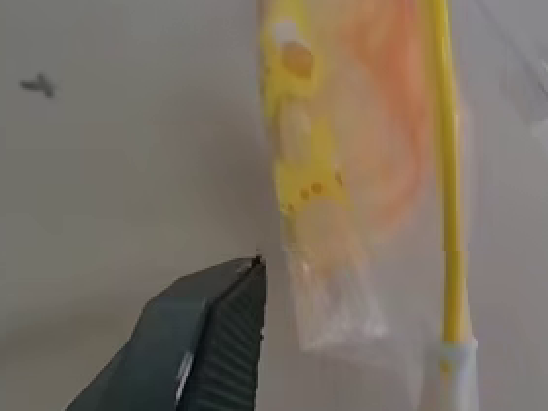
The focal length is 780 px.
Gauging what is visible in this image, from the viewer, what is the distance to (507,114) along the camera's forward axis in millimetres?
307

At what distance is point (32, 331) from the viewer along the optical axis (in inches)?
6.98

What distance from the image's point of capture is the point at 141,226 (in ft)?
0.668

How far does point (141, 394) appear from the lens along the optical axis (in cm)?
7.1

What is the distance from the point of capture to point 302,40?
0.525 feet

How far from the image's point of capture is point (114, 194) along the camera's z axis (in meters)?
0.206

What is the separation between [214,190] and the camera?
0.220 m

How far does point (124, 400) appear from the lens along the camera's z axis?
70 millimetres

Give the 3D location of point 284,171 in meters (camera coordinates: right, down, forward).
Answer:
(0.003, -0.007, 0.162)

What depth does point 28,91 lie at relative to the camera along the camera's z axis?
21.2 centimetres
